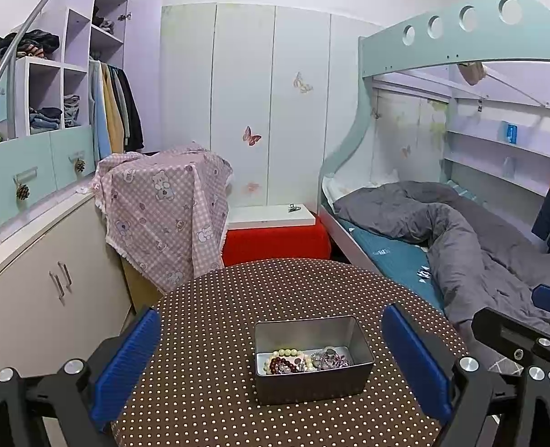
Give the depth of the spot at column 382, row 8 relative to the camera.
The depth is 155.1 centimetres.
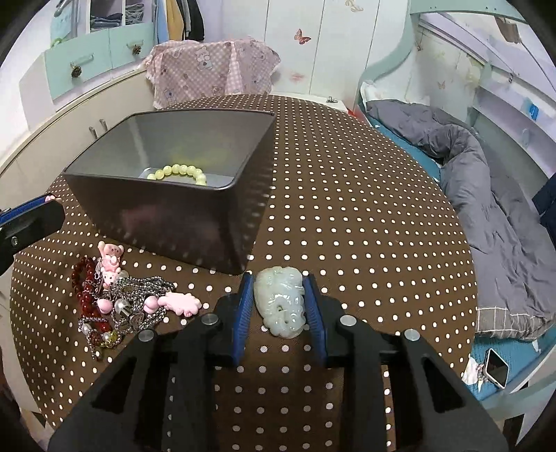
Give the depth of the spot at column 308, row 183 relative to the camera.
The depth is 19.2 centimetres.
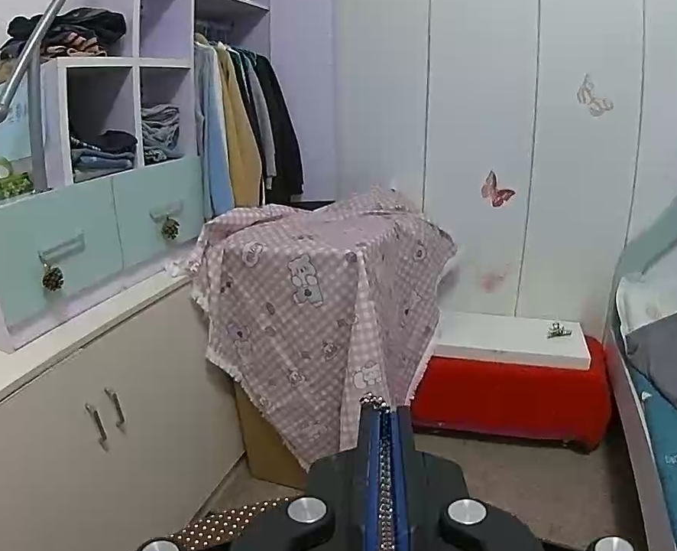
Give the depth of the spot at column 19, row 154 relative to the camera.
The depth is 92.5 centimetres.
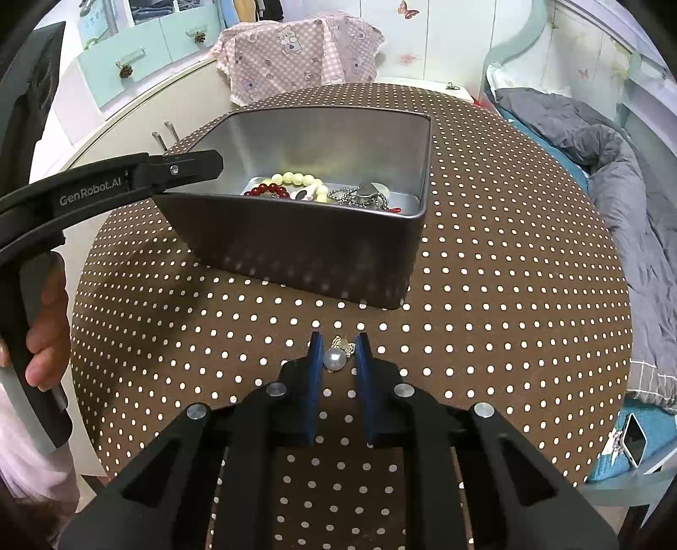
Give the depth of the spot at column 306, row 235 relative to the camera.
The depth is 10.4 centimetres.
